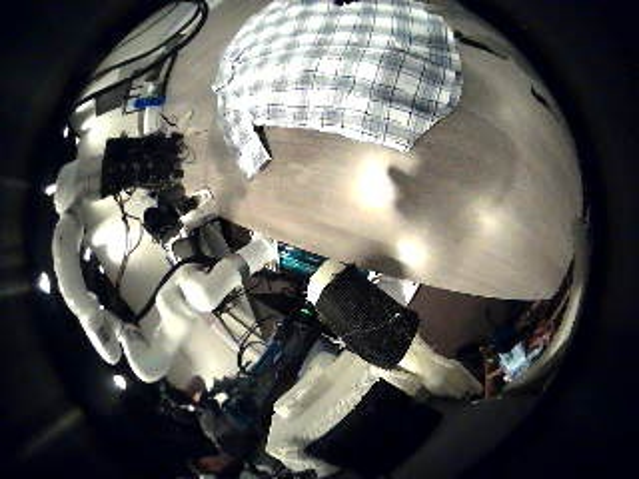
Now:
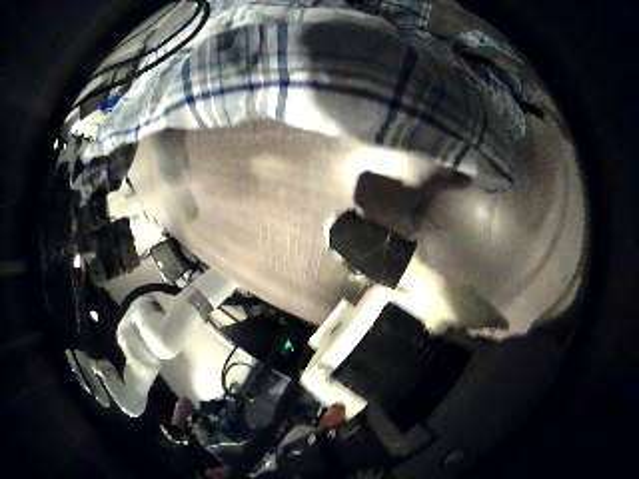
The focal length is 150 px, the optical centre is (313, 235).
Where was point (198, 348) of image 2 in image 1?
[204, 349]
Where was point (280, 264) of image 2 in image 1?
[320, 212]
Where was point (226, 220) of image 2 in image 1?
[289, 190]
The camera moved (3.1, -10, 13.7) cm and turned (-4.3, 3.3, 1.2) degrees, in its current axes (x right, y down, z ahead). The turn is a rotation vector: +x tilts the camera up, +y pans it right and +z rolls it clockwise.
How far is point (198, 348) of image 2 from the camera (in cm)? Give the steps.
In image 1: (204, 349)
Lens distortion: too large to triangulate
Depth by eye ~ 284.9 cm
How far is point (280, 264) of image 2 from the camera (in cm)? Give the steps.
In image 1: (320, 212)
Lens distortion: small
Corrected for the turn = (320, 212) rotated by (4.3, -3.3, -1.2) degrees = (311, 200)
Shift in y = 200 - 264 = -64 px
Pixels from centre = 200 - 235 = -35 px
Depth = (focal length * move down - pixels from centre * move ahead) / shift = (150 * (-10) - (-35) * 13.7) / (-64) = (-1500 - (-479.5)) / (-64) = -1020.5 / (-64) = 15.9 cm
